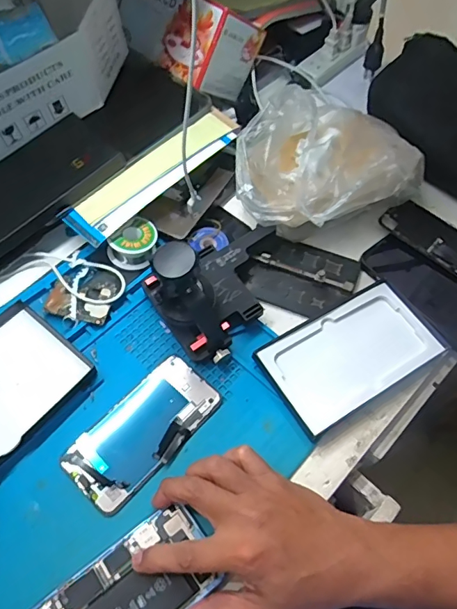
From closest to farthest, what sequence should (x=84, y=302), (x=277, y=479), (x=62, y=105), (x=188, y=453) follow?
(x=277, y=479), (x=188, y=453), (x=84, y=302), (x=62, y=105)

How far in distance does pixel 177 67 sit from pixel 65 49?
0.525ft

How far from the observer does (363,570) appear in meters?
0.328

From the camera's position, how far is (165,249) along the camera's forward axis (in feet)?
1.227

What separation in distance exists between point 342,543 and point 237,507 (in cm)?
8.3

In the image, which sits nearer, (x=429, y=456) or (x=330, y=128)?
(x=330, y=128)

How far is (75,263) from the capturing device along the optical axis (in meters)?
0.488

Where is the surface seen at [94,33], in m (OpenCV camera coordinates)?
(-0.148, -0.298, 0.500)

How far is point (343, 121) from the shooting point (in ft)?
1.679

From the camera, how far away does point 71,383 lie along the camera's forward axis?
41.8 cm

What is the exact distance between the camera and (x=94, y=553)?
1.178ft

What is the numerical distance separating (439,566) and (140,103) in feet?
2.122

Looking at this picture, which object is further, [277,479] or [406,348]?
[406,348]

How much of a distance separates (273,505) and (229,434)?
8.7cm

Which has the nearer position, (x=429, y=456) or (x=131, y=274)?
(x=131, y=274)

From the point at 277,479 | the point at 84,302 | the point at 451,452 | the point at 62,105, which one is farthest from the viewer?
the point at 451,452

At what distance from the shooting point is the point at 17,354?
1.416 ft

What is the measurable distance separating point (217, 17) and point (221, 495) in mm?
532

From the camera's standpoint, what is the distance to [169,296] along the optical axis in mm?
411

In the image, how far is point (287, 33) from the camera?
27.49 inches

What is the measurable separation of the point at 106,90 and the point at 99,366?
345 millimetres

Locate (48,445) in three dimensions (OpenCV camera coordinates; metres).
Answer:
(-0.164, 0.128, 0.398)

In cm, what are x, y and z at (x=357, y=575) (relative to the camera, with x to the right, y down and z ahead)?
(9.4, 19.8, 32.5)
